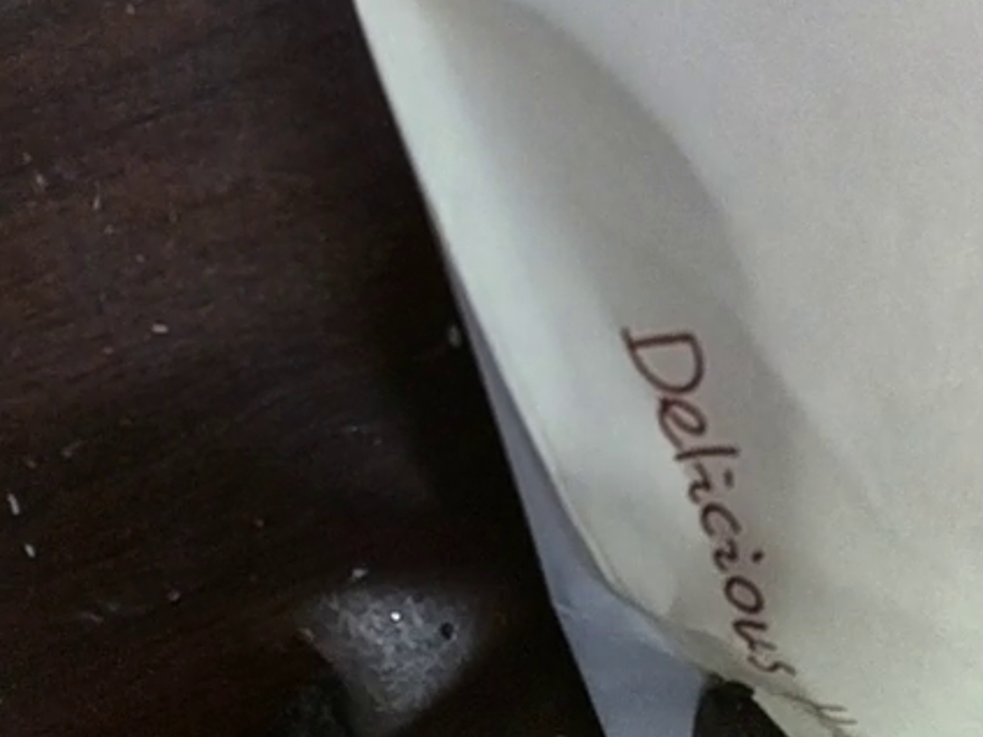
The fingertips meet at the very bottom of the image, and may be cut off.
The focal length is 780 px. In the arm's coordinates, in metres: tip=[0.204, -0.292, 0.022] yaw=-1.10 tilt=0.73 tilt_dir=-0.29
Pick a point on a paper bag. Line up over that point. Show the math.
Paper bag: pixel (972, 279)
Going straight down, the gripper lands at: (472, 687)
Gap right in the image ≈ 0.007 m
Gap up in the image ≈ 0.053 m
Image right, in the arm's axes = (cos(yaw), sin(yaw)) = (cos(-1.10), sin(-1.10)) = (0.454, -0.891)
Image up, in the arm's axes = (-sin(yaw), cos(yaw)) = (0.891, 0.454)
Move = gap right * image right + gap up * image up = 0.007 * (0.454, -0.891) + 0.053 * (0.891, 0.454) = (0.050, 0.018) m
Target = tip + move = (0.204, -0.292) + (0.050, 0.018) = (0.254, -0.274) m
Length of the move = sqrt(0.050^2 + 0.018^2) = 0.053 m
Lined up to begin with (within 0.02 m)? 0.053 >= 0.02, so no
